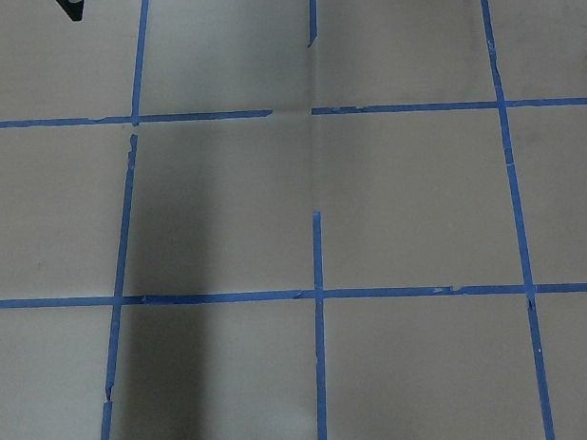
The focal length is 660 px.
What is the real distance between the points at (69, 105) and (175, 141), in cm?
16.1
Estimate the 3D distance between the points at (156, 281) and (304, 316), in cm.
18.4
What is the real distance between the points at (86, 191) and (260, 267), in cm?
25.0
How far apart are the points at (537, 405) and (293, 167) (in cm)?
38.7
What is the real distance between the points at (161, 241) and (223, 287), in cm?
9.9
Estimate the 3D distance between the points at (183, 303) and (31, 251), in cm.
20.8
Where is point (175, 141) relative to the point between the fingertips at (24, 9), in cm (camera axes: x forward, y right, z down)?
31.7, 6.7, 11.9
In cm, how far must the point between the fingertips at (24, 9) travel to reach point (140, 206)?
34.9
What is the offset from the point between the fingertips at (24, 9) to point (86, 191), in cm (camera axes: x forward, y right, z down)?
29.8, -4.3, 18.4
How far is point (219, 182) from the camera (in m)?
0.852
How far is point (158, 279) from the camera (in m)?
0.802
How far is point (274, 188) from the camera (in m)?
0.840
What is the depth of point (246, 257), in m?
0.806
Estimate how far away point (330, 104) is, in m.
0.889
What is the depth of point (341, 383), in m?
0.742
